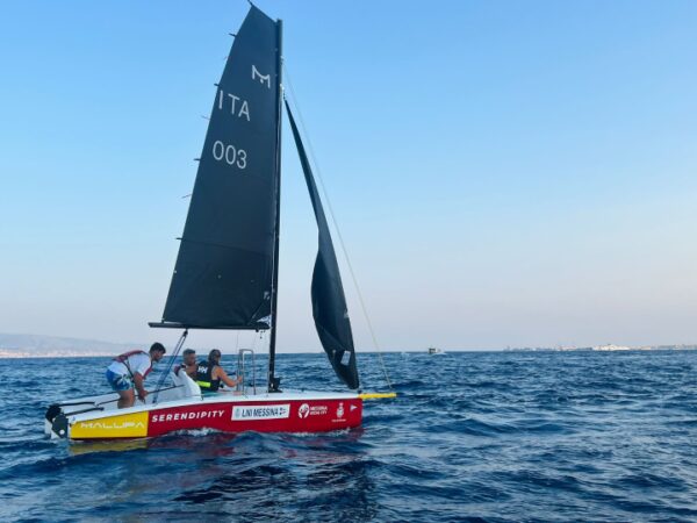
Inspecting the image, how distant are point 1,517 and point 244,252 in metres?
7.80

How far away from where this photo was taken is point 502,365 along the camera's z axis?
6269cm

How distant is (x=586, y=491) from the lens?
9289 millimetres

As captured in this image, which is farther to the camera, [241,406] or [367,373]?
[367,373]

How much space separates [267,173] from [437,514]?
9.42m

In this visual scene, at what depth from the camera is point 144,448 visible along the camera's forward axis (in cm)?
1162

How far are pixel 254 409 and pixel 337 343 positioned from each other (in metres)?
2.72

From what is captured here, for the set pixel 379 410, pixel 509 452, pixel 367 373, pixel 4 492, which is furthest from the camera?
pixel 367 373

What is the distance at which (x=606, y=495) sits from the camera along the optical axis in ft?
29.5

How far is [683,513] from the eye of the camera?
814 cm

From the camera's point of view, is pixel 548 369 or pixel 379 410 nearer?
pixel 379 410

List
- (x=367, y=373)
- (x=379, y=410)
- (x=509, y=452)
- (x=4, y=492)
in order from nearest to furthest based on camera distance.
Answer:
(x=4, y=492), (x=509, y=452), (x=379, y=410), (x=367, y=373)

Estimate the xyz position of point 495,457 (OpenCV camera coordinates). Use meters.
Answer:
(2.99, 3.99, 11.98)

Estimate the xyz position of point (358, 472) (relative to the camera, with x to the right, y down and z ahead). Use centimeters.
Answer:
(18, 374, 1044)

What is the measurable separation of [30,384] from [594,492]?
3567 cm

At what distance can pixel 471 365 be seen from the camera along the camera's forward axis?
64.8 metres

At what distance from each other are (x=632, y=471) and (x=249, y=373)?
1437 inches

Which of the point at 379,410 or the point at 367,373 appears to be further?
the point at 367,373

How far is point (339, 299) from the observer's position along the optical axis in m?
14.8

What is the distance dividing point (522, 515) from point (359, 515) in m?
2.23

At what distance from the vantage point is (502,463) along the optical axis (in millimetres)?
11406

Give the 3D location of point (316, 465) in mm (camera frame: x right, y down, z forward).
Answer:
(-587, 3745, 10812)

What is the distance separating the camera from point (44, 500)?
8664 mm
